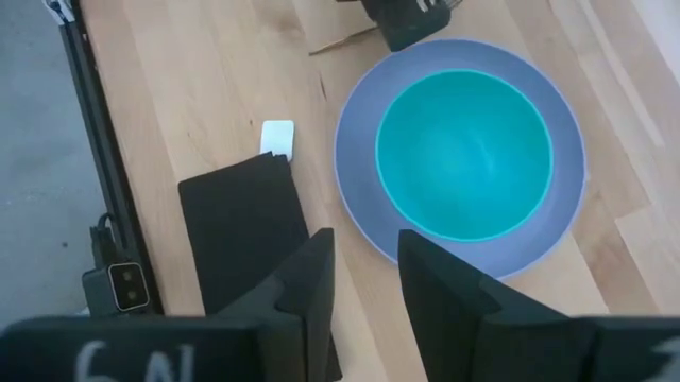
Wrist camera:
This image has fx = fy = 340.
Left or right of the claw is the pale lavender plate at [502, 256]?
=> right
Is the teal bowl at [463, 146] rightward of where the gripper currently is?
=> yep
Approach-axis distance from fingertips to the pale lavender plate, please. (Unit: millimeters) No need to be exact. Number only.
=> 205
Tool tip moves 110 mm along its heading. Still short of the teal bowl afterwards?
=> yep
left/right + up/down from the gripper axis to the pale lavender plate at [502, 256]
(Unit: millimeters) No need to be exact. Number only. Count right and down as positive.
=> (153, 126)
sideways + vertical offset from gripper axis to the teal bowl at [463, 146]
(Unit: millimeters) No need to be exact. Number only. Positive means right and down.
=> (119, 26)
